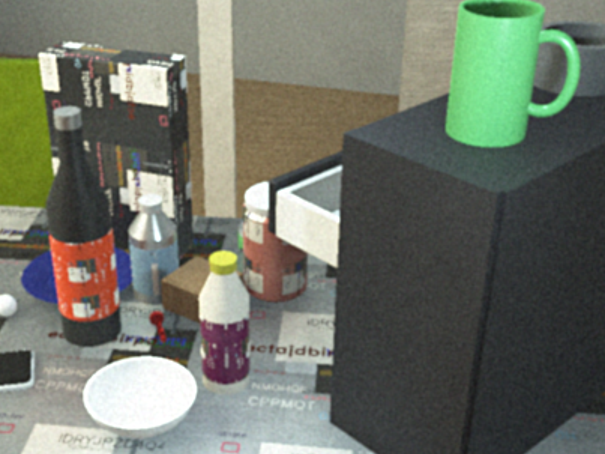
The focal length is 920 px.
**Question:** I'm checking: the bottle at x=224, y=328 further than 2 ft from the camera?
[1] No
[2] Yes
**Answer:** 2

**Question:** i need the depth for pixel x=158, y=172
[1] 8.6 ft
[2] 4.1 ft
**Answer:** 2

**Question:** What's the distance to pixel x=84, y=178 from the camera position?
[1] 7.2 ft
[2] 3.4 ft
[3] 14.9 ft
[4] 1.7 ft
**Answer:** 2

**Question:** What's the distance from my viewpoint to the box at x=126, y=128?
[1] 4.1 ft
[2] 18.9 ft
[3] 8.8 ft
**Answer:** 1

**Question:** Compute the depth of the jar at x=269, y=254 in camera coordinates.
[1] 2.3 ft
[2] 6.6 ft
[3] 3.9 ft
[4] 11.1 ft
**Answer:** 3

